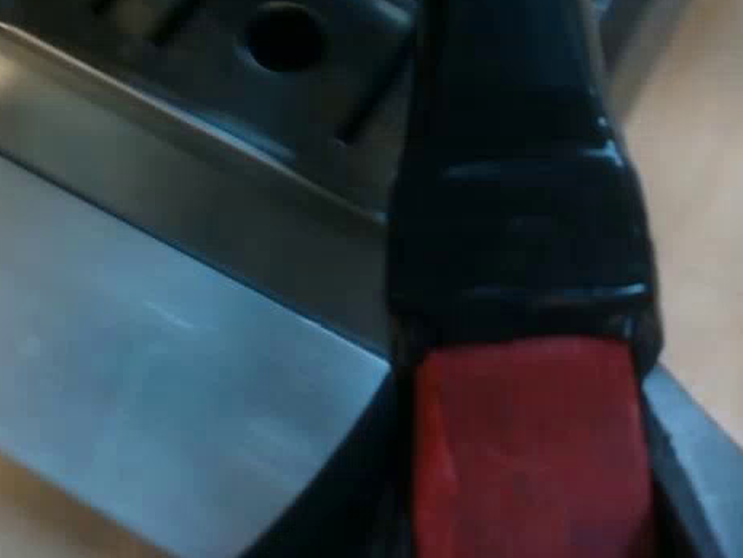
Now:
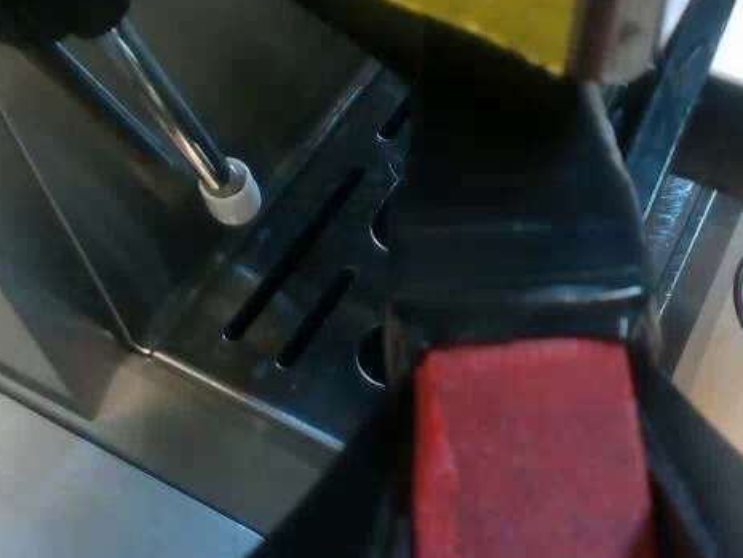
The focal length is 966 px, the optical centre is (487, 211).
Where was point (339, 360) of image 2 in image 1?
[218, 42]
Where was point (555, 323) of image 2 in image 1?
moved
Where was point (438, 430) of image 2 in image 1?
moved
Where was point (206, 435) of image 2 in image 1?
[63, 116]
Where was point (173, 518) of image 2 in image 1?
[23, 202]
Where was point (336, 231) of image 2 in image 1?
out of view
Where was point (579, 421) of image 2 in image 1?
moved
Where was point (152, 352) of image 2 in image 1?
out of view
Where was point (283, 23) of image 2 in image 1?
out of view
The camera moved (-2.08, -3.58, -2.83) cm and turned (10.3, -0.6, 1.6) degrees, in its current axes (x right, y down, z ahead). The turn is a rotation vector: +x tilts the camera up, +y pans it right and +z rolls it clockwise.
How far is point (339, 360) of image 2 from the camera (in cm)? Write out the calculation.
In image 1: (218, 42)
Lens distortion: small
Without the rotation = (218, 42) rotated by (-10.3, 0.6, -1.6) degrees = (231, 225)
Disparity in y = 225 - 360 = -135 px
Pixels from centre = 225 - 211 = 14 px
Depth = (focal length * move down - pixels from centre * move ahead) / disparity = (966 * (-3.58) - 14 * (-2.83)) / (-135) = (-3458.28 - (-39.62)) / (-135) = -3418.66 / (-135) = 25.3 cm
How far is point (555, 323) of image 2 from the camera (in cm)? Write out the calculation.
In image 1: it moved, so can't triangulate
Depth by eye ~ 9.3 cm
